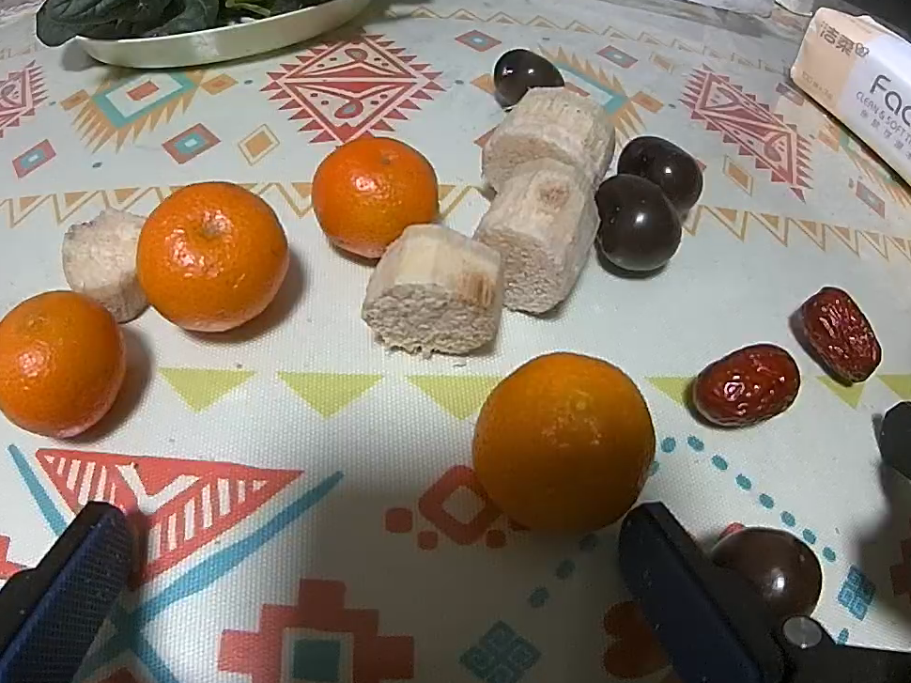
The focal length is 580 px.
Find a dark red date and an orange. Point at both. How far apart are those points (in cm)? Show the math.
Dark red date: at (748, 386), depth: about 11.6 cm
Orange: at (566, 442), depth: about 9.5 cm
Gap in the image plane: about 5.6 cm
Depth gap = 11.6 - 9.5 = 2.1 cm
Total distance = sqrt(gap in the image plane^2 + depth gap^2) = sqrt(5.6^2 + 2.1^2) = 6.0 cm
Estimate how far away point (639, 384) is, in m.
0.134
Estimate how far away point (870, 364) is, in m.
0.121
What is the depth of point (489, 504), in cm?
11.7
